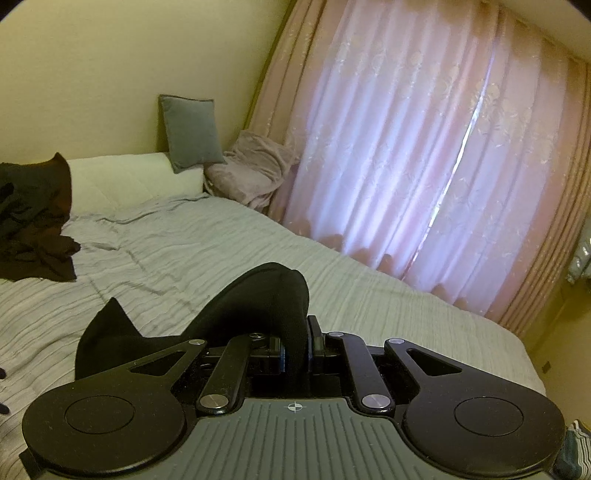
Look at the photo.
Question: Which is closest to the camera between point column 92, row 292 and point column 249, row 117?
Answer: The nearer one is point column 92, row 292.

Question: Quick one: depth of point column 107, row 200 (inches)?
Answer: It's 35.1 inches away.

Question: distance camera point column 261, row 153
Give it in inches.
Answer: It's roughly 61.3 inches from the lens.

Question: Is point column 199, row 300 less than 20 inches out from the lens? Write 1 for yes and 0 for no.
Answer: 0

